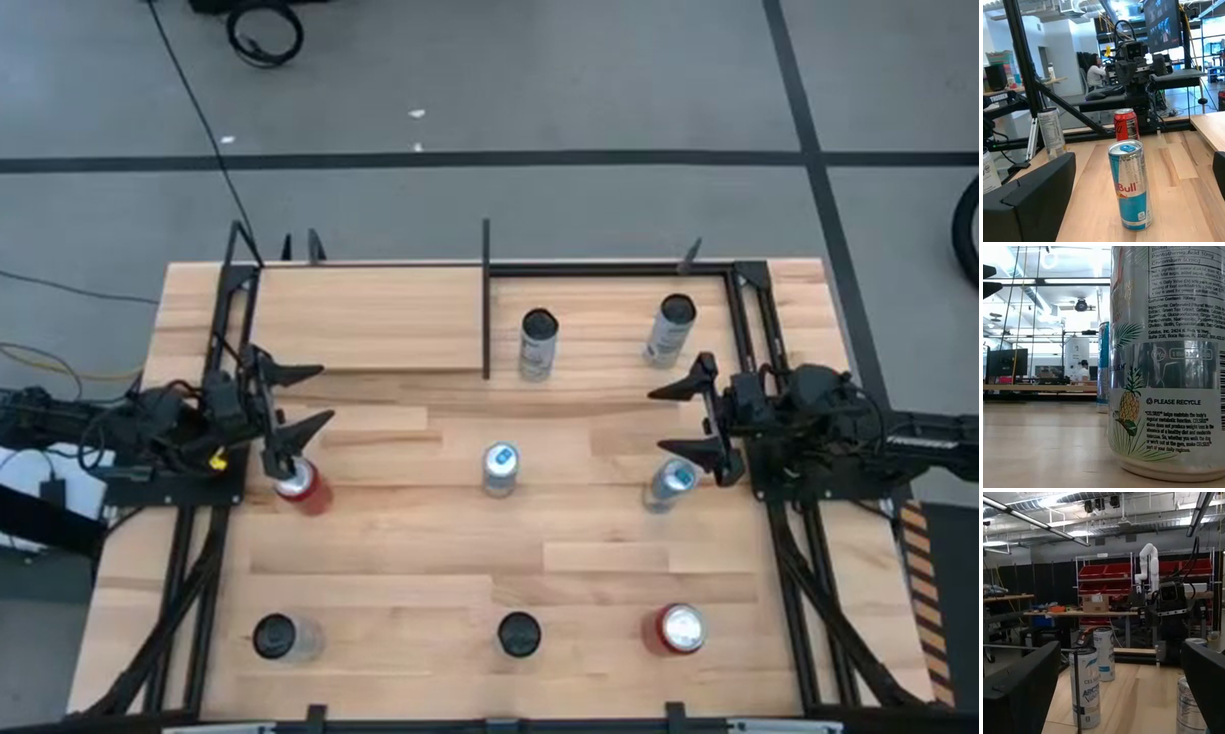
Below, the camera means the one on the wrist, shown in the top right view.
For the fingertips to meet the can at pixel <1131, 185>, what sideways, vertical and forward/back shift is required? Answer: left: 0.5 centimetres / down: 14.1 centimetres / forward: 17.0 centimetres
